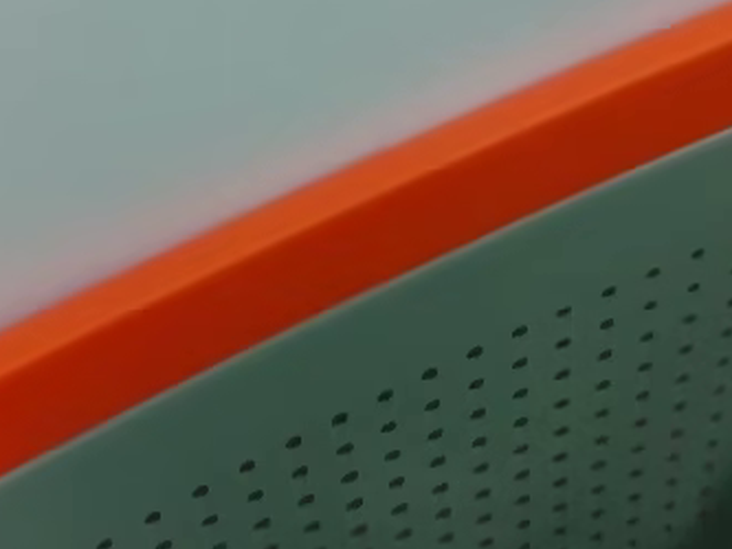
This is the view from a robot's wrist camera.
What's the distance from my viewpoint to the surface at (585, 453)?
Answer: Approx. 12.0 inches
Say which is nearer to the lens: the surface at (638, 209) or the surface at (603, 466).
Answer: The surface at (638, 209)
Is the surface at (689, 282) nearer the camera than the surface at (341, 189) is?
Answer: Nope
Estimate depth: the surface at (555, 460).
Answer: Approx. 11.8 inches
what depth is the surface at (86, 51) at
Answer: Approx. 7.6 inches
